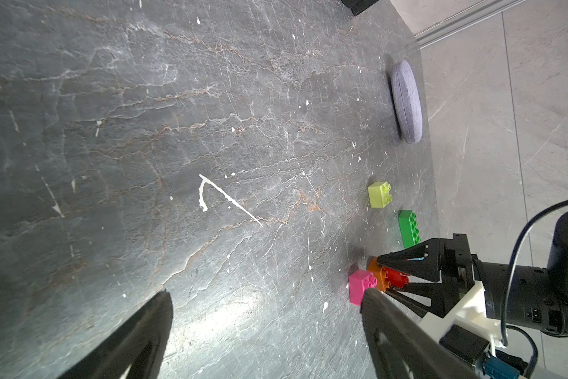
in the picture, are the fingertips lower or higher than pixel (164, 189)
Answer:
Lower
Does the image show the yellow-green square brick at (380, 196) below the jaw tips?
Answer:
No
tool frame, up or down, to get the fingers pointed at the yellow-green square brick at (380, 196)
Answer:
Down
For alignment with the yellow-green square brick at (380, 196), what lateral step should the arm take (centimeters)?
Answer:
Right: 17.1 centimeters
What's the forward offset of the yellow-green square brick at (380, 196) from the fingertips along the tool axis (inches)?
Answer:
Approx. 8.7 inches
